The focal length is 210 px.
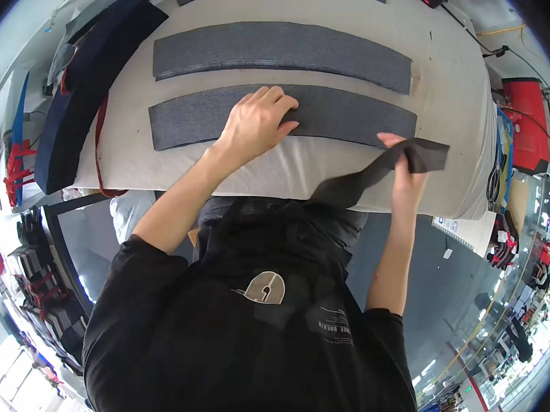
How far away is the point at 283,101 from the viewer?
0.281 meters

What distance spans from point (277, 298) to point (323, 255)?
0.126 meters

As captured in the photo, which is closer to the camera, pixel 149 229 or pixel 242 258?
pixel 149 229

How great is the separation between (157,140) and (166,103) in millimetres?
70

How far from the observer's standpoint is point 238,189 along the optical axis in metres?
0.385

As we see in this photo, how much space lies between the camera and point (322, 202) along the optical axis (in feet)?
1.324

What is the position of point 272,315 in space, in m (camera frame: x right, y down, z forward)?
(-0.002, 0.133, 0.233)

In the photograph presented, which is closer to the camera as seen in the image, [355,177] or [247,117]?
[247,117]

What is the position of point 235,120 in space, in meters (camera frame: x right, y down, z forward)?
(-0.055, -0.121, 0.280)

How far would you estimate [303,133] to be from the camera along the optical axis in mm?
332

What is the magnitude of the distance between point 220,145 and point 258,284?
210mm

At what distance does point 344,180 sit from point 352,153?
0.174 feet

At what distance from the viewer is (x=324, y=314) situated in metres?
0.265

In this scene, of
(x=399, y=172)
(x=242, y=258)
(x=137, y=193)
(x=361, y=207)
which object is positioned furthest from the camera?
(x=137, y=193)

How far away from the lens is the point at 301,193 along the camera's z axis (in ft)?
1.267

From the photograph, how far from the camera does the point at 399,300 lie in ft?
0.983

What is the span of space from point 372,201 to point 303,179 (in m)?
0.147

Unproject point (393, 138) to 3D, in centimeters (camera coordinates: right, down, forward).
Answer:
(17.4, -10.0, 26.6)

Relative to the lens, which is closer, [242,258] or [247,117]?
[247,117]

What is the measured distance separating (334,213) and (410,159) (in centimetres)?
20.3

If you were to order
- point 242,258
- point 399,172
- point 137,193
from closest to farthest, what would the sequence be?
1. point 399,172
2. point 242,258
3. point 137,193

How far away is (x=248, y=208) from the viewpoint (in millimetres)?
434

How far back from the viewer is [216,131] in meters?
0.326
